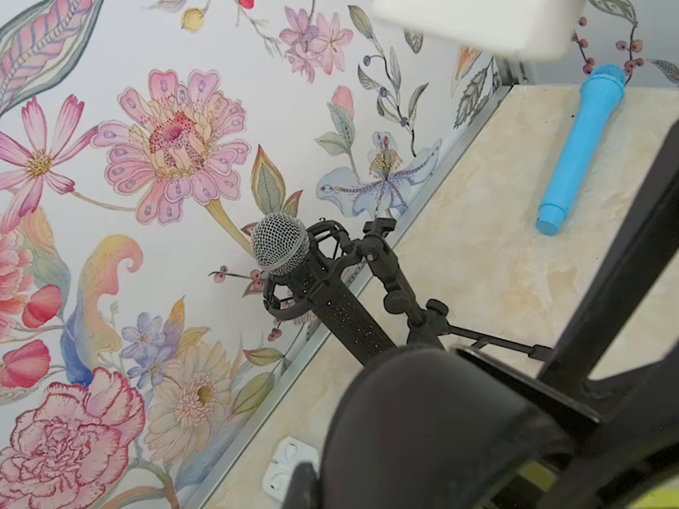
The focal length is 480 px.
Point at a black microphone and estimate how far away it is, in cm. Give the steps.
Pixel: (292, 261)
Edges: (280, 318), (340, 274)
Apparent size = √((340 - 280)² + (318 - 274)²) = 74 px
True size ≈ 6.2 cm
Depth = focal length × true size / apparent size = 480 × 6.2 / 74 = 40.2 cm
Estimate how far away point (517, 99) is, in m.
0.710
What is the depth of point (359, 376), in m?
0.096
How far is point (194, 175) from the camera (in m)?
0.487
